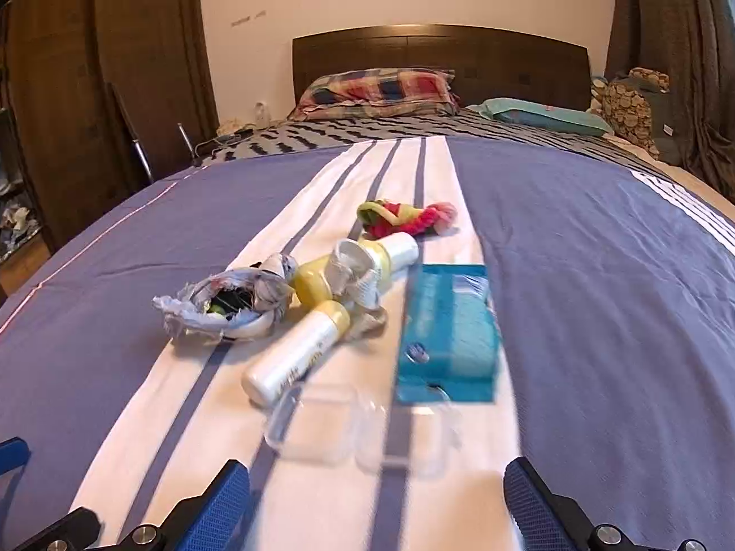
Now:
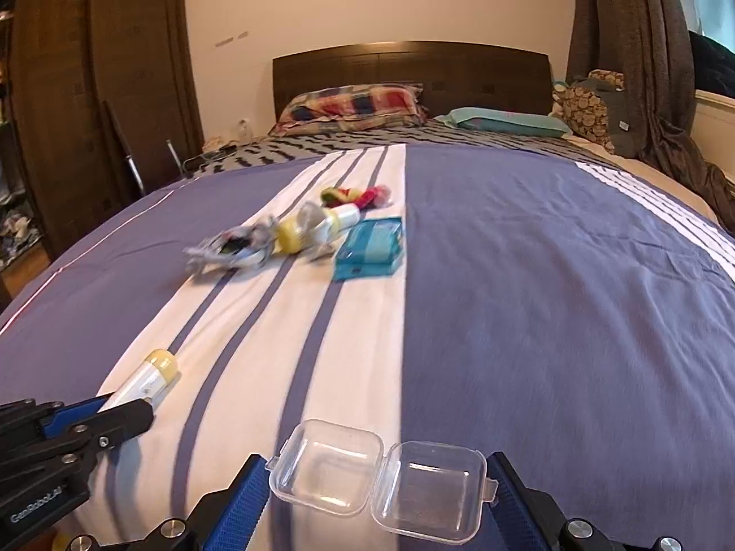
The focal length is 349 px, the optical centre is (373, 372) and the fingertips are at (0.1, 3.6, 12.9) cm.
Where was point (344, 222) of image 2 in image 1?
[396, 261]
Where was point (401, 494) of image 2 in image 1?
out of view
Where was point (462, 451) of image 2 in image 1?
out of view
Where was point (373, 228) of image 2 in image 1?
[454, 296]
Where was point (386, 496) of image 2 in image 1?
out of view
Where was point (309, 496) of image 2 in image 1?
out of view
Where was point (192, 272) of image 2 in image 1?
[171, 334]
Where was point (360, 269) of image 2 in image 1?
[441, 385]
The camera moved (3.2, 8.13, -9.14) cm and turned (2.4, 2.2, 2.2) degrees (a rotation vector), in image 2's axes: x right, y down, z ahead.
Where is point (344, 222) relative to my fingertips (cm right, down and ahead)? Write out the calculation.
Same point in image 1: (396, 261)
Lens distortion: too large to triangulate
Depth by eye ≈ 30.9 cm
Right of the camera ≈ -2.8 cm
Down from the camera ≈ -14.2 cm
From the fingertips = (right, down, depth) - fingertips = (-2.8, -14.2, 30.9) - (0.1, 3.6, 12.9) = (-2.9, -17.8, 18.0) cm
Between the fingers? no
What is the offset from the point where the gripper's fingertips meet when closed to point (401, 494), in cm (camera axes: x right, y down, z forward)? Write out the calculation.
Same point in image 1: out of view, so can't triangulate
Depth by eye ≈ 11.3 cm
Right of the camera ≈ 0.9 cm
Down from the camera ≈ 4.1 cm
From the fingertips = (right, down, depth) - fingertips = (0.9, 4.1, 11.3) - (0.1, 3.6, 12.9) = (0.8, 0.5, -1.6) cm
Between the fingers? yes
